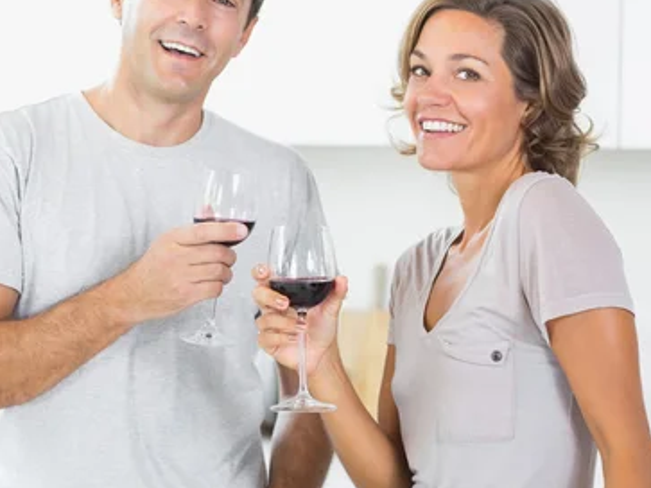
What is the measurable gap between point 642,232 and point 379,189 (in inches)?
25.7

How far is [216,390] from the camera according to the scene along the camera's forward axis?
6.56 feet

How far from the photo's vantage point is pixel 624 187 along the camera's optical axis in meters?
3.53

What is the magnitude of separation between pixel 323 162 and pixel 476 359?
81.6 inches

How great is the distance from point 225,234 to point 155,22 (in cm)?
39

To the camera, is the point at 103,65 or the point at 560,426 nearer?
the point at 560,426

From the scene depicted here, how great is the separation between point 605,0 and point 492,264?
60.9 inches

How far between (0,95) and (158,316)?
6.59 ft

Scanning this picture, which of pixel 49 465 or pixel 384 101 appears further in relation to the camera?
pixel 384 101

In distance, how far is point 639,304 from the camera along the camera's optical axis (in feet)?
11.6

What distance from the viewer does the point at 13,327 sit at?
1.83 meters

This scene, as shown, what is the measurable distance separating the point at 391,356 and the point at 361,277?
1.77 metres

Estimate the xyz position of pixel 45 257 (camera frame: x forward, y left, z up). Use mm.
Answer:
(1917, 364, -17)

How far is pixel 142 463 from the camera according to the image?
191 cm

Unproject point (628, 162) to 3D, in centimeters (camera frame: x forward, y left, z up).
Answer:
(352, -71, 19)

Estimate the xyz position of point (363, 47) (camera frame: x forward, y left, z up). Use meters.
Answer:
(3.35, -0.08, 0.44)

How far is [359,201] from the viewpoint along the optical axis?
12.3 ft

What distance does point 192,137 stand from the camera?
2.04 meters

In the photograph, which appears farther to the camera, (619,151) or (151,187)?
(619,151)

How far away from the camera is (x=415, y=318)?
1.86 meters

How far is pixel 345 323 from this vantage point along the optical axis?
3.48 m
